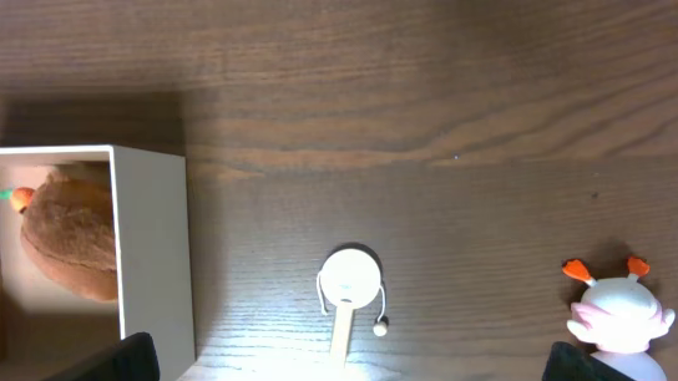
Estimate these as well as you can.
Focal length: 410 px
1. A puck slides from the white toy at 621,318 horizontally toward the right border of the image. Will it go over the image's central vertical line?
no
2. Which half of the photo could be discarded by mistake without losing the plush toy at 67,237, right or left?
right
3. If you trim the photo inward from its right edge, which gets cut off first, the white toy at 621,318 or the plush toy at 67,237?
the white toy
